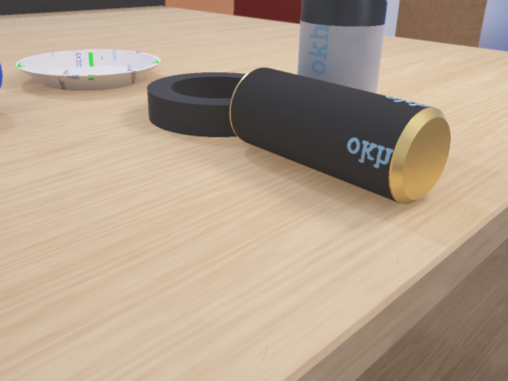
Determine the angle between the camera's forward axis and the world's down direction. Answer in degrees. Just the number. 66
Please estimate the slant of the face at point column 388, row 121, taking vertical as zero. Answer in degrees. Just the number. 50
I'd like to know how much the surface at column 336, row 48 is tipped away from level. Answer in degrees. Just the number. 90
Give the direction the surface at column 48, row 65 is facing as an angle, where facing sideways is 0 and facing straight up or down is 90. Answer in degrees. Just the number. 50
